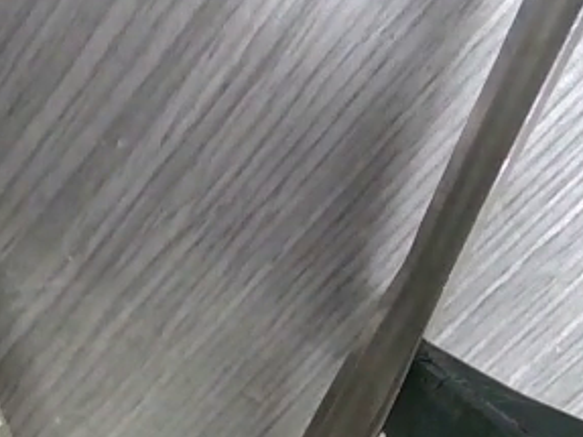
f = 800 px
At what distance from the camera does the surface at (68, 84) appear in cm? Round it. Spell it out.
Thirteen centimetres.
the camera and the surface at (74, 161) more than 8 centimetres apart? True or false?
True.
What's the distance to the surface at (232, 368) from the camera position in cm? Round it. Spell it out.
Fifteen centimetres.
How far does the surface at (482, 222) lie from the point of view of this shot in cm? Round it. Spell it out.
Fifteen centimetres.
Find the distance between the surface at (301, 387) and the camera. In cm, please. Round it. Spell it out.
Sixteen centimetres.
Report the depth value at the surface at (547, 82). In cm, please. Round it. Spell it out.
Fourteen centimetres.
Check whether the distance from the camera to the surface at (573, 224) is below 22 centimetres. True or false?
True.
